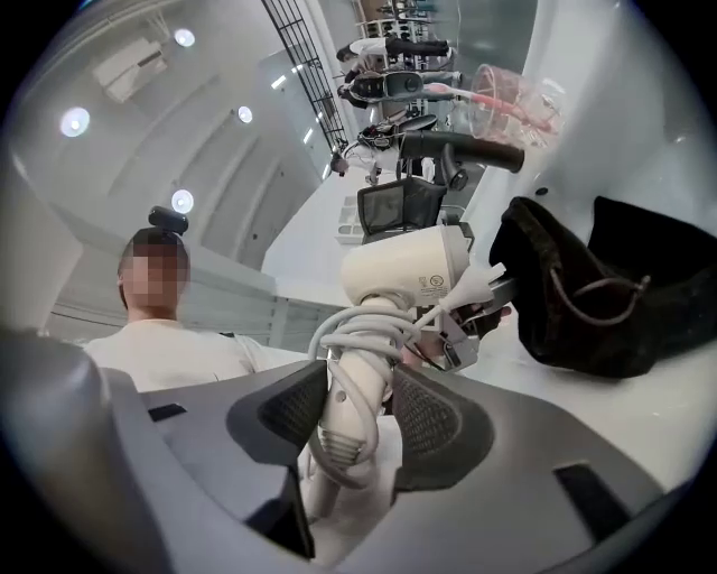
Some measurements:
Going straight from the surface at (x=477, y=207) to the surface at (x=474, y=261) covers 0.136 m.
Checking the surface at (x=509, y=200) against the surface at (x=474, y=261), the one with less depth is the surface at (x=509, y=200).
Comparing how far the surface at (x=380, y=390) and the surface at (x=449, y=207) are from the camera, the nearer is the surface at (x=380, y=390).
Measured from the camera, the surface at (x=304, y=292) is 2.271 m away.
